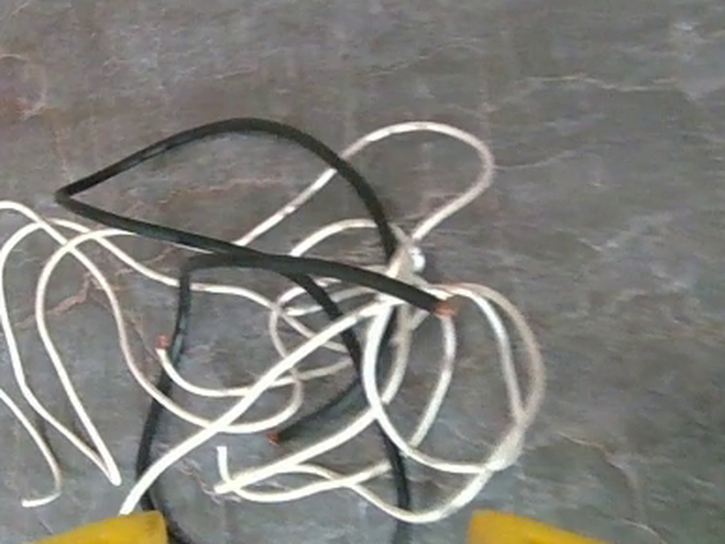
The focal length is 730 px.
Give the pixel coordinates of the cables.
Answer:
(268, 319)

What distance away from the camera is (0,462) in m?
0.215

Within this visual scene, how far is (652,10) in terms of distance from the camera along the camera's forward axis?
162 mm

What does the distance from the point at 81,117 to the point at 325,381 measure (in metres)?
0.119

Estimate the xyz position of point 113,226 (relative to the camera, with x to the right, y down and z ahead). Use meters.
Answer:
(-0.073, -0.014, 0.211)

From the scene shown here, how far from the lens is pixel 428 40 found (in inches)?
7.16

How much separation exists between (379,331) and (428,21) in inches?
3.20

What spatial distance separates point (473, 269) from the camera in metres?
0.168

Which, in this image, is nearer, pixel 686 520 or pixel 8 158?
pixel 686 520

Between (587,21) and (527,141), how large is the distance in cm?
3.0

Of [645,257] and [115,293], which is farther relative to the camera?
[115,293]

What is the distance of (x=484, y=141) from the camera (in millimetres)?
171

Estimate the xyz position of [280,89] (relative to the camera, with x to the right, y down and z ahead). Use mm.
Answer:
(-22, -49, 197)

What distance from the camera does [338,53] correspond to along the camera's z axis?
19.1cm

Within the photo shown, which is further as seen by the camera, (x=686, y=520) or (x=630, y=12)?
(x=630, y=12)

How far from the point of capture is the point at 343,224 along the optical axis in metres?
0.180

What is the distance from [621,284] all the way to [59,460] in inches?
6.26

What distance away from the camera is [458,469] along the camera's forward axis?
151 mm
